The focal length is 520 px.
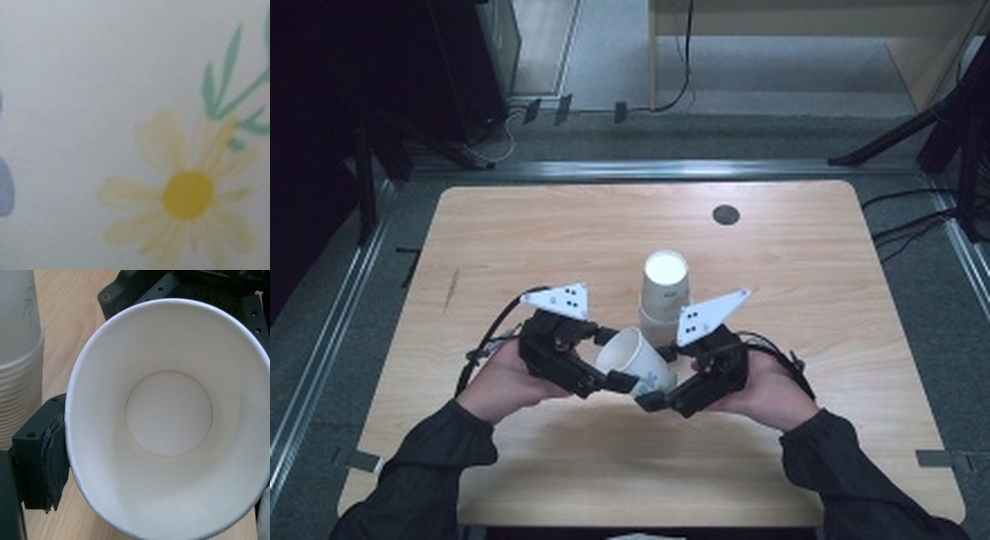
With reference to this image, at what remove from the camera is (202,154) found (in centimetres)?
6.4

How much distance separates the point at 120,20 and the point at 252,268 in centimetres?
3.8

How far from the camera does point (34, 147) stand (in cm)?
6.2

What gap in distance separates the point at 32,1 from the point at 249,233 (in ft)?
0.13

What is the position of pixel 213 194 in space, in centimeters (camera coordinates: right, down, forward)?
(1.0, 0.7, 6.6)

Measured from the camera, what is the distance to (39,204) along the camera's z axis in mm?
64

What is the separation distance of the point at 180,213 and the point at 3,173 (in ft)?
0.07

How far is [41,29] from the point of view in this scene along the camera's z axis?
0.191 feet

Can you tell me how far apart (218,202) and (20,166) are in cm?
2.5

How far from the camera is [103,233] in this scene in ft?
0.21

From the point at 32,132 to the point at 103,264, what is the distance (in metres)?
0.02

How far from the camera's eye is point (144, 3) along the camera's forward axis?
0.188 ft

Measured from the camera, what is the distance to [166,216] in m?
0.07

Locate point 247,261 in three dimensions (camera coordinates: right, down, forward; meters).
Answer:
(0.015, 0.017, 0.071)

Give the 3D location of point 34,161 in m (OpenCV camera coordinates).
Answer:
(-0.012, 0.003, 0.063)

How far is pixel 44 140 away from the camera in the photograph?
0.202 feet

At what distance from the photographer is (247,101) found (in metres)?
0.06
